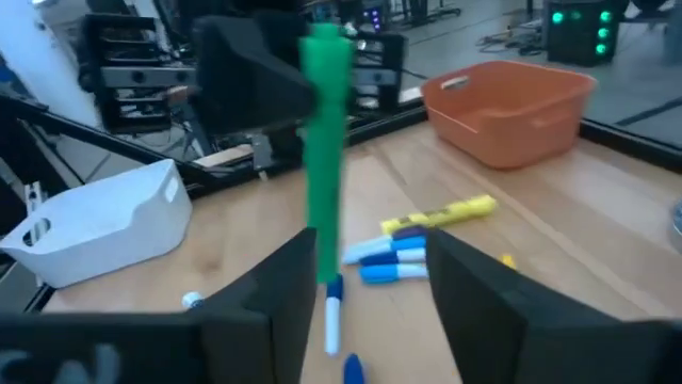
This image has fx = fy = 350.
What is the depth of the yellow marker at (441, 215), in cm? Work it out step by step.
Actual size ≈ 12.2 cm
Endpoints: (383, 229), (496, 202)
Size in pixels = √((496 − 383)² + (229 − 202)²) = 116 px
Depth = focal length × actual size / size in pixels = 350 × 12.2 / 116 = 36.8 cm
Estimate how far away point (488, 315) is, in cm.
7.0
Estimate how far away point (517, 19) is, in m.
3.873
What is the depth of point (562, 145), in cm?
42.0
